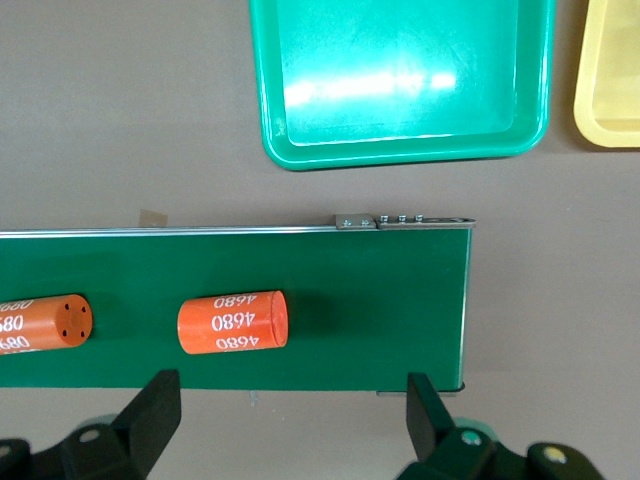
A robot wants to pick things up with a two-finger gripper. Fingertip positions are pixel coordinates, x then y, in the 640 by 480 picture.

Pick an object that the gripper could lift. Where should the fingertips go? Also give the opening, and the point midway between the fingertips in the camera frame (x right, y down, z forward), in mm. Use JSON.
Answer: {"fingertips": [[205, 272], [241, 358]], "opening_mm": 83, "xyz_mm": [-84, 64, 330]}

